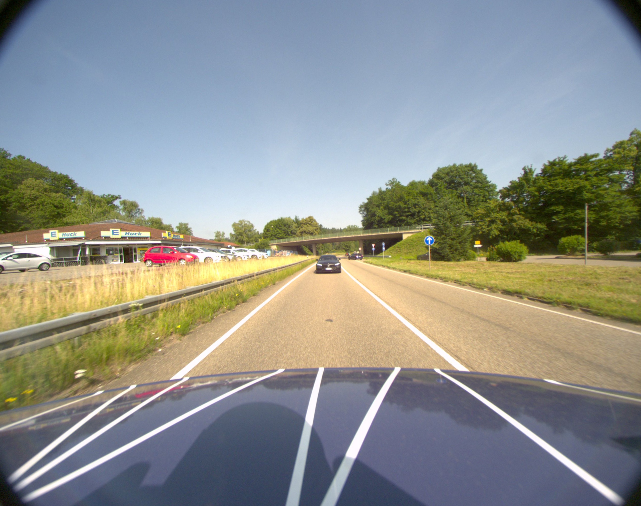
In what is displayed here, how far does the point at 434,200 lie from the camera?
194 feet

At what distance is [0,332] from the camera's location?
317cm

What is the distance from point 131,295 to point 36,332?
1.64 m

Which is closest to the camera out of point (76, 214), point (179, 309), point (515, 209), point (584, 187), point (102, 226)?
point (179, 309)

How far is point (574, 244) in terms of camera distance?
884 inches

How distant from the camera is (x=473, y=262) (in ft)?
76.1

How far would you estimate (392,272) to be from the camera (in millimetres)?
17475

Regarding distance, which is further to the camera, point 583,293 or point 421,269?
point 421,269

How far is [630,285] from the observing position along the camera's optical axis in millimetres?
7411

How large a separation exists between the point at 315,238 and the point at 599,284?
6909 centimetres

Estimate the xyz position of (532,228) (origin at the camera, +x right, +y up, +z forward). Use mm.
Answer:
(30714, 3881, 32812)

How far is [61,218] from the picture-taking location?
58.5 m

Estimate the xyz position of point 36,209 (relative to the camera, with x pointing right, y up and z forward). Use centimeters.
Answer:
(-7118, 1160, 5624)

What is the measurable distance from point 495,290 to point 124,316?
10569 mm

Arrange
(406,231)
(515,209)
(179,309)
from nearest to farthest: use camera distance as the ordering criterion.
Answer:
1. (179,309)
2. (515,209)
3. (406,231)

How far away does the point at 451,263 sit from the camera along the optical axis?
71.5ft

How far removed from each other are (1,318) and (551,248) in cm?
5145

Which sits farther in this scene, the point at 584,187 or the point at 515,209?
the point at 515,209

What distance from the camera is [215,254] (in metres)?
18.8

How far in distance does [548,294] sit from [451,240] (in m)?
19.8

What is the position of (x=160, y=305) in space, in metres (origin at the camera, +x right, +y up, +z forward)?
(-3.24, -1.01, 4.53)

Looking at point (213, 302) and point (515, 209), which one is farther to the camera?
point (515, 209)

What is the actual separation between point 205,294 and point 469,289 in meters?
9.94
